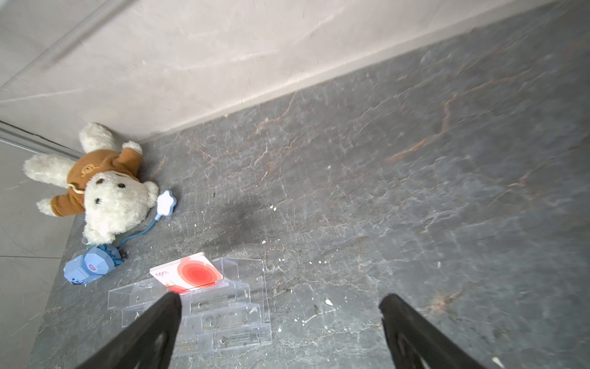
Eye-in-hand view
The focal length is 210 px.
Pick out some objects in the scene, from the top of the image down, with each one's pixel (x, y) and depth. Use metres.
1. white plush toy: [104, 184]; 0.402 m
2. blue plastic device: [88, 266]; 0.411 m
3. red and white box: [193, 272]; 0.244 m
4. clear acrylic organizer: [233, 313]; 0.314 m

